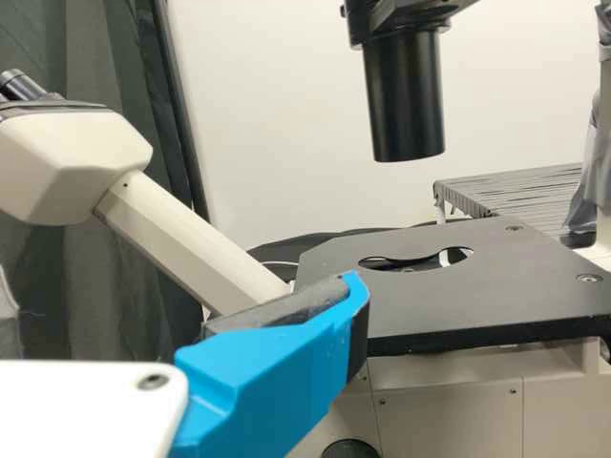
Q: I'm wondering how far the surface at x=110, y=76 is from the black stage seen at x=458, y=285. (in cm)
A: Just about 108.8 cm.
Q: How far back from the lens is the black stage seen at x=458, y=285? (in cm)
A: Maybe 26.5 cm.
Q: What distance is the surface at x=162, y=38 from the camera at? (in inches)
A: The camera is 41.8 in from the surface at x=162, y=38.
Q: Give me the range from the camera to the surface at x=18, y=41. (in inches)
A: I'd estimate 33.8 in.
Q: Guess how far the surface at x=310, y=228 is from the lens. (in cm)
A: 114.1 cm, roughly.
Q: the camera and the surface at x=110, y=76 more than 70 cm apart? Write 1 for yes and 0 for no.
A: 1
